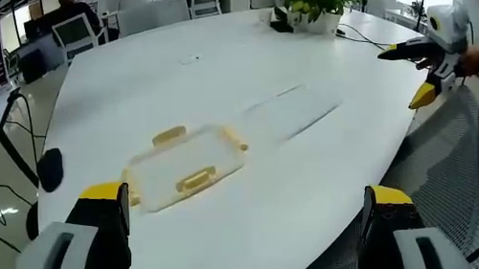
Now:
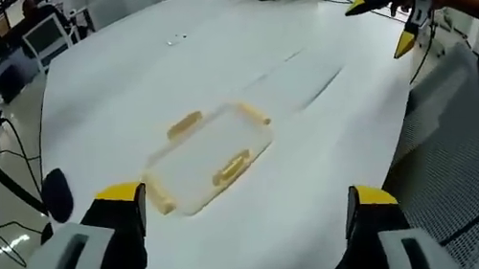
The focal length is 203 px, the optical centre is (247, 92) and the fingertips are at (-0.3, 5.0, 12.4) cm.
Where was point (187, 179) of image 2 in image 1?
[158, 182]
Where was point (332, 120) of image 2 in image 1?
[311, 156]
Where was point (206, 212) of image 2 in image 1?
[165, 213]
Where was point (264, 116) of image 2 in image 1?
[241, 142]
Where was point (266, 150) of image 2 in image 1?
[237, 172]
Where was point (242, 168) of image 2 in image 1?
[209, 183]
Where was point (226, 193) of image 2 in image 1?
[187, 201]
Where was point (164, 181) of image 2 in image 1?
[138, 180]
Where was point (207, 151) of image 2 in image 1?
[182, 162]
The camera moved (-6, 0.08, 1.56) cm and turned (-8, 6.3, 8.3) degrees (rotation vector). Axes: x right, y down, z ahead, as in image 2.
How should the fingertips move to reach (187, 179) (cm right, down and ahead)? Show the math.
In image 1: (158, 182)
Lens distortion: too large to triangulate
Depth ≈ 24.2 cm
Right of the camera ≈ -8.0 cm
Down from the camera ≈ 11.4 cm
From the fingertips = (right, down, depth) − fingertips = (-8.0, 11.4, 24.2) − (-0.3, 5.0, 12.4) = (-7.7, 6.4, 11.8) cm
If I closed now, would that point be between the fingertips? no
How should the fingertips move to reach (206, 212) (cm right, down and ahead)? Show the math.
In image 1: (165, 213)
Lens distortion: too large to triangulate
Depth ≈ 20.7 cm
Right of the camera ≈ -4.9 cm
Down from the camera ≈ 14.2 cm
From the fingertips = (right, down, depth) − fingertips = (-4.9, 14.2, 20.7) − (-0.3, 5.0, 12.4) = (-4.6, 9.2, 8.3) cm
If I closed now, would that point be between the fingertips? no
